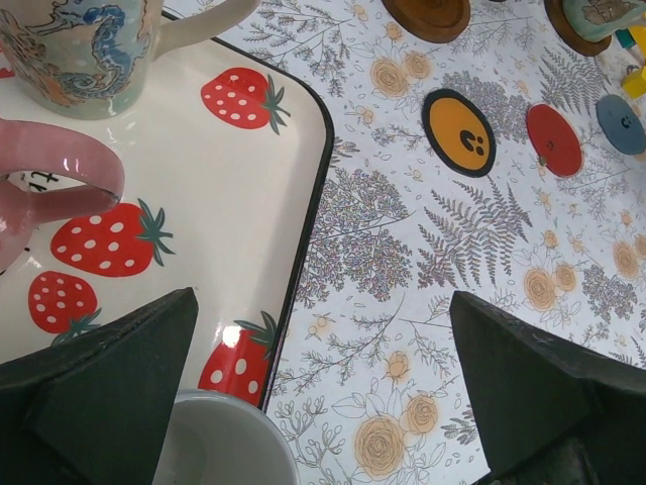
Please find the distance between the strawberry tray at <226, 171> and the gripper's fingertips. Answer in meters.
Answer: 0.18 meters
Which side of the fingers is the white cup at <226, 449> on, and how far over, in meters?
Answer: left by 0.05 meters
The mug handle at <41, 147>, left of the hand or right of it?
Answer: left
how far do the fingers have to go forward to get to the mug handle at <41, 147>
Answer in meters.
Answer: 0.04 meters
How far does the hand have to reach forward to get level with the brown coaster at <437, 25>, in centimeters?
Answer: 36 centimeters
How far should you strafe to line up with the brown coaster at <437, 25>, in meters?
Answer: right by 0.11 meters
